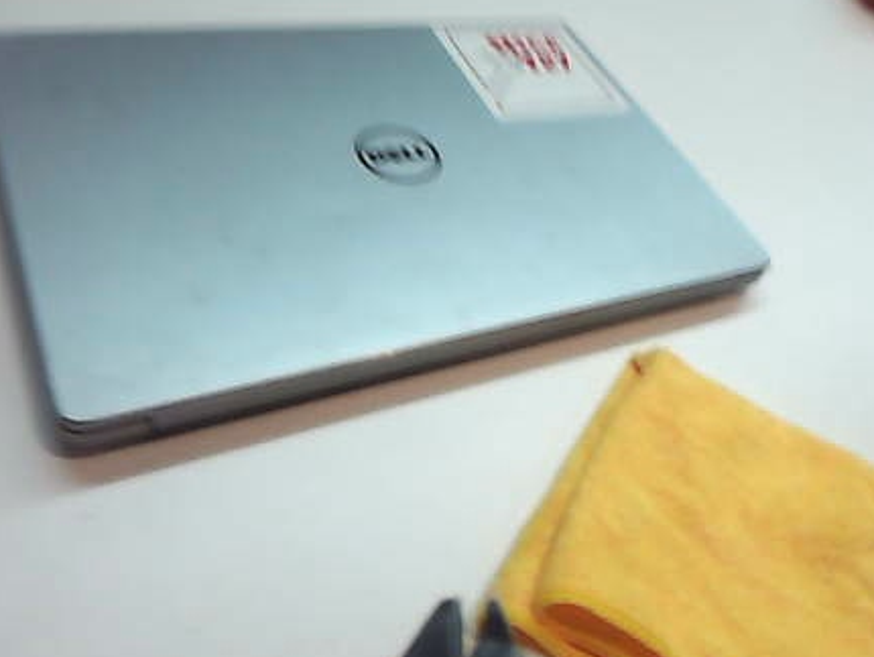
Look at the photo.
1. If a scanner moves across this frame right to left, which of the yellow rag or the laptop gets scanned earlier?
the yellow rag
2. If the photo is flipped horizontally, on which side of the yellow rag would the laptop appear: left or right?
right
3. Using top-left origin pixel coordinates, which of the laptop or the yellow rag has the minimum vertical coordinate?
the laptop
